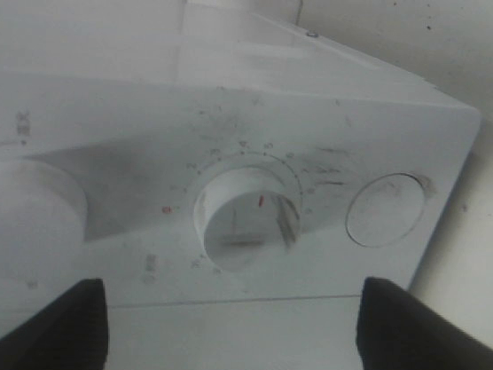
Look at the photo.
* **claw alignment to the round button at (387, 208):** 6.6 centimeters right, 0.2 centimeters up
